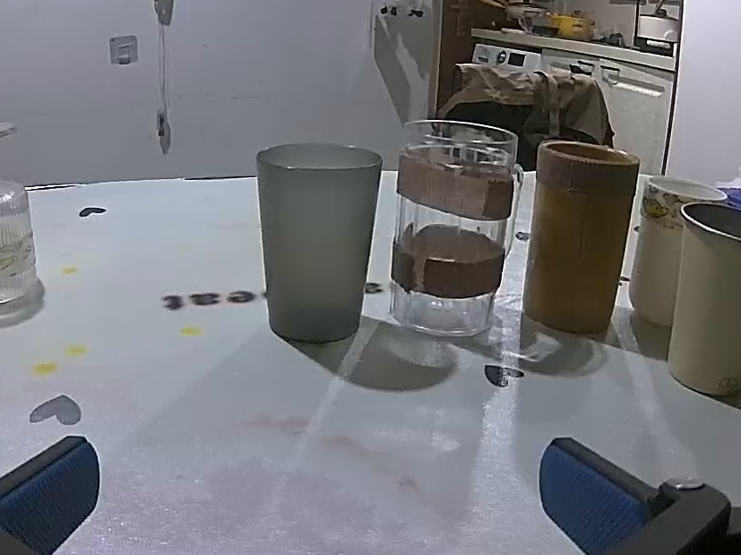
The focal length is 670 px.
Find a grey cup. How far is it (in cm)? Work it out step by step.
Pixel: (317, 243)
Opposite edges: (318, 143), (318, 344)
Size in pixels = 344 - 143 = 201 px
True size ≈ 12.7 cm
Depth = focal length · true size / size in pixels = 670 · 12.7 / 201 = 42.3 cm
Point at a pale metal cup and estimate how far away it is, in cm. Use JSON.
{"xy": [729, 297], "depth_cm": 33.0}
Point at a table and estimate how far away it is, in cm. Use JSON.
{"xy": [322, 440], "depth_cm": 32.1}
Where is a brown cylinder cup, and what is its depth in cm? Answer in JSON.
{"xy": [579, 236], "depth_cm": 41.5}
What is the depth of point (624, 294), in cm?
50.0
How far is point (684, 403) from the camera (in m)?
0.353
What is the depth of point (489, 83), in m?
1.394
